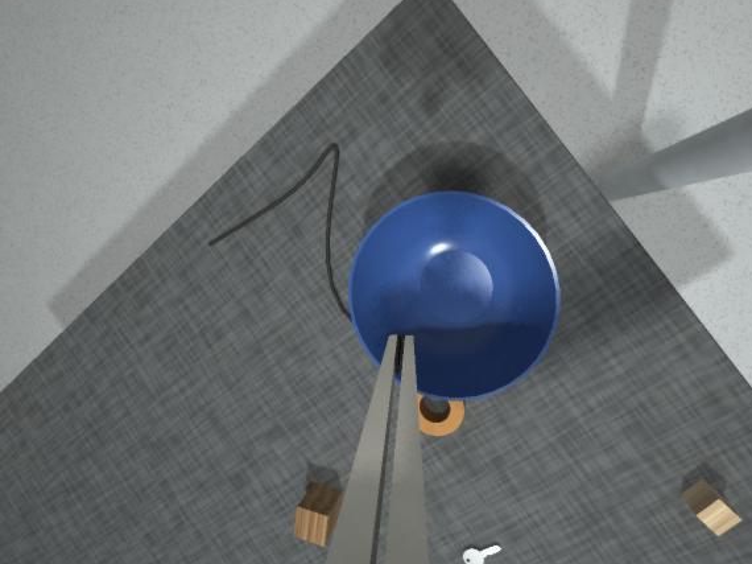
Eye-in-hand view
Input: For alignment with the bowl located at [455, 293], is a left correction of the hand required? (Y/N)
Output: N
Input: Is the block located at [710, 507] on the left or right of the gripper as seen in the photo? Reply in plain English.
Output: That's right.
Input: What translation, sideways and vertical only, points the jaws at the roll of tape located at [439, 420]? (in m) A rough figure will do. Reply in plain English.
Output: Move 0.03 meters to the right and 0.20 meters down.
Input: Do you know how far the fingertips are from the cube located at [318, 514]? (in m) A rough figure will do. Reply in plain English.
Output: It's 0.32 meters.
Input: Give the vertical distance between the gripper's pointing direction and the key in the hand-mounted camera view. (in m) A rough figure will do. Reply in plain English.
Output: A correction of 0.34 meters down.
